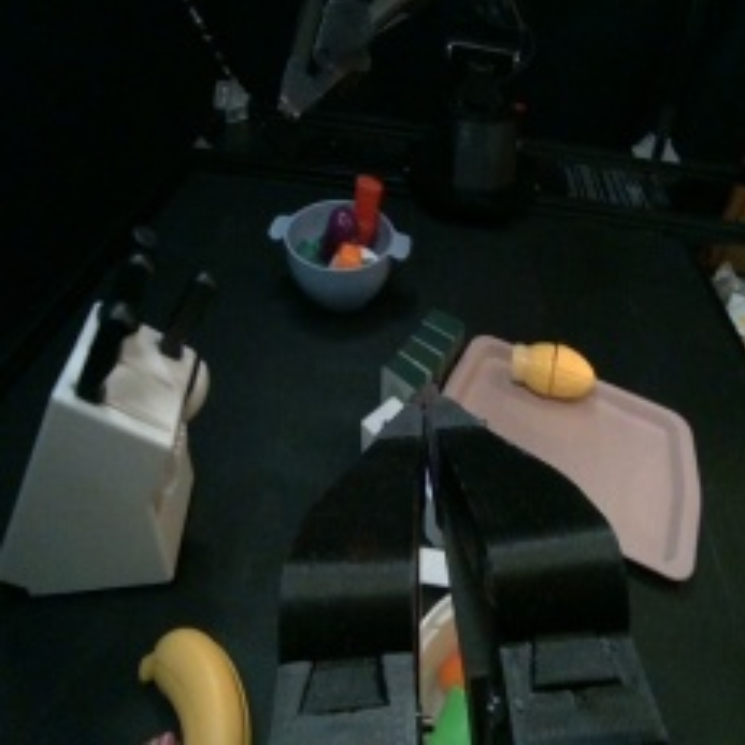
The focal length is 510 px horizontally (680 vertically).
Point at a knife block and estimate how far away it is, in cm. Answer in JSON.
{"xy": [108, 485], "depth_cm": 29.0}
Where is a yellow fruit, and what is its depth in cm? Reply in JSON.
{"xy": [553, 372], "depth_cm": 45.8}
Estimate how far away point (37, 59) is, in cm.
48.0
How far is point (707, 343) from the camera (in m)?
0.54
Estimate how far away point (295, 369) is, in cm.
48.0
